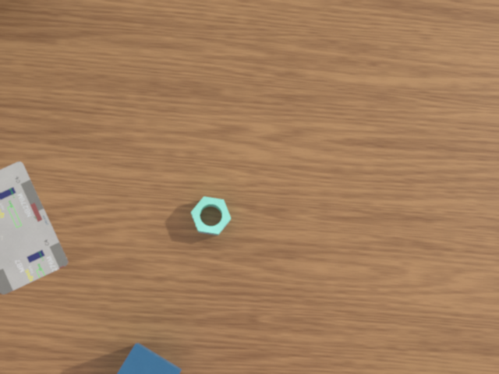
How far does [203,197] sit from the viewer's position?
2.463 feet

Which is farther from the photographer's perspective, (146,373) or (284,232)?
(284,232)

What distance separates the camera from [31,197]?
29.80 inches

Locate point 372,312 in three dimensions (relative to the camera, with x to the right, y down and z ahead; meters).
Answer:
(0.091, 0.093, 0.759)

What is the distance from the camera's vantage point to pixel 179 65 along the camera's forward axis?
77.8 centimetres

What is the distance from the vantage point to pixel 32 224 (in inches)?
29.68

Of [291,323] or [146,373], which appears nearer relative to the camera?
[146,373]

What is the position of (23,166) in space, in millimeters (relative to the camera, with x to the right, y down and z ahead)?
(-168, -15, 760)

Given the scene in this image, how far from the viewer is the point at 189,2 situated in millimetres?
785

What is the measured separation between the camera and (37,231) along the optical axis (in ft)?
2.472

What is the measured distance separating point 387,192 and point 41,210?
0.853 feet

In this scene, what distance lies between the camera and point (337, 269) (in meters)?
0.762

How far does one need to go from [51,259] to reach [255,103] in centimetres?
19.3

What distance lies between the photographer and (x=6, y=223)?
2.471 ft

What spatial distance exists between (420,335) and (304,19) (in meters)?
0.257

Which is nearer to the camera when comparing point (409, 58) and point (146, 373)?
point (146, 373)

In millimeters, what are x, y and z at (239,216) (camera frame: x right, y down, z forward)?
(-7, 22, 764)

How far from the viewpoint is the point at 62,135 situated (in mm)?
765

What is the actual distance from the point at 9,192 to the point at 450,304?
339 mm

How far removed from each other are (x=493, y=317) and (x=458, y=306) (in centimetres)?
2.8

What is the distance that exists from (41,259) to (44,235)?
0.057ft
